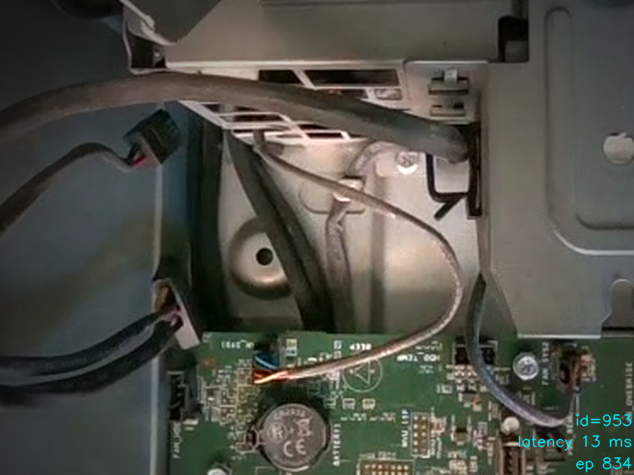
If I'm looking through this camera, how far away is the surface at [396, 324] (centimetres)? Estimated at 22.2 cm.
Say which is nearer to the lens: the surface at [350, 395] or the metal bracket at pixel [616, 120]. The metal bracket at pixel [616, 120] is closer.
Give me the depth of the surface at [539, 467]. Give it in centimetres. 19.8 cm or so.
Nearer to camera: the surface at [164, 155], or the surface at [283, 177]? The nearer one is the surface at [164, 155].
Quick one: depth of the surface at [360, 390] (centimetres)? 20.9 cm.
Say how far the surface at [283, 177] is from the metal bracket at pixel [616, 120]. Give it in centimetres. Just about 13.1 cm.
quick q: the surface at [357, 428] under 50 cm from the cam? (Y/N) Y.
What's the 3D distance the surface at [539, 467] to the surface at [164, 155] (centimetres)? 14.1 cm or so.
